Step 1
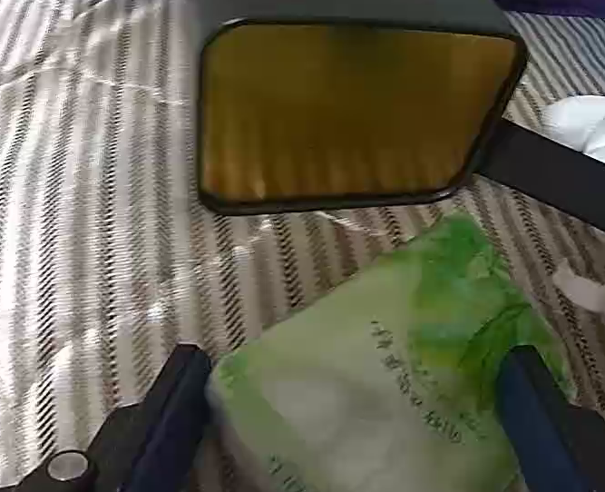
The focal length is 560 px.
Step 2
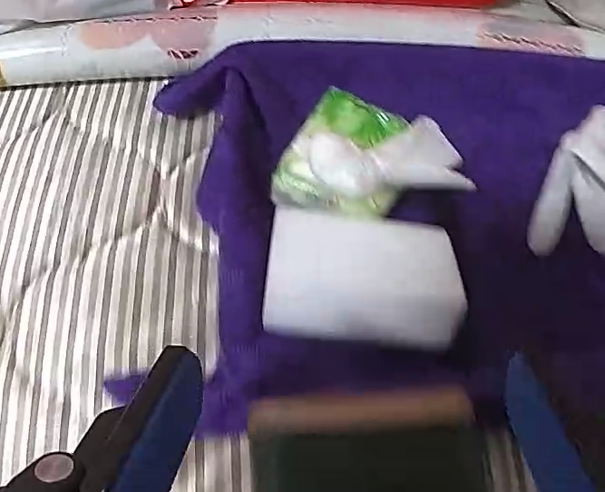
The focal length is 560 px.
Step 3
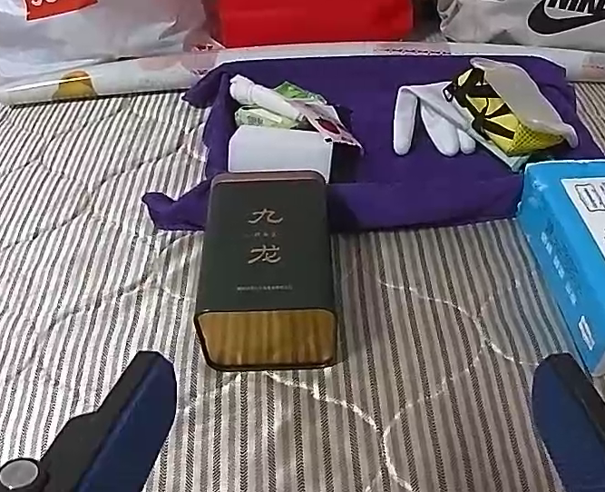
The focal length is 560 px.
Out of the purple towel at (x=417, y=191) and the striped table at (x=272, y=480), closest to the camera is the striped table.
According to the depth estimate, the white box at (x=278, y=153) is 430 millimetres from the camera.
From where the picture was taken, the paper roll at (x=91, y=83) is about 549 millimetres away.
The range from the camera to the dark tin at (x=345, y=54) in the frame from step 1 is 115 millimetres.
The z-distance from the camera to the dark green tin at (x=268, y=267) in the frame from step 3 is 321 millimetres.
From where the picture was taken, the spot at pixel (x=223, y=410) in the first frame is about 103 millimetres away.
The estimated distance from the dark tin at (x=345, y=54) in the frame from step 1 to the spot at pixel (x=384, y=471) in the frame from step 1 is 85 millimetres.
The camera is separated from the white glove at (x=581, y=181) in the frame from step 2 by 272 millimetres.
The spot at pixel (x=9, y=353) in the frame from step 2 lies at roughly 242 millimetres from the camera.
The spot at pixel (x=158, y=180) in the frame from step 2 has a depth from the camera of 297 millimetres.
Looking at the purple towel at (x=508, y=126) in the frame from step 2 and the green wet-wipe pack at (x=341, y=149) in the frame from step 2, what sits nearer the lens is the green wet-wipe pack.
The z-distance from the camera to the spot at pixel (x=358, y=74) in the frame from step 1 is 121 millimetres.
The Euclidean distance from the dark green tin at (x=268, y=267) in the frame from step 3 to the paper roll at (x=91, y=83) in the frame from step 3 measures 359 millimetres.
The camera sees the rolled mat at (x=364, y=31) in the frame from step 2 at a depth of 313 millimetres.
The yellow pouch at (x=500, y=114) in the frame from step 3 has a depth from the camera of 440 millimetres.
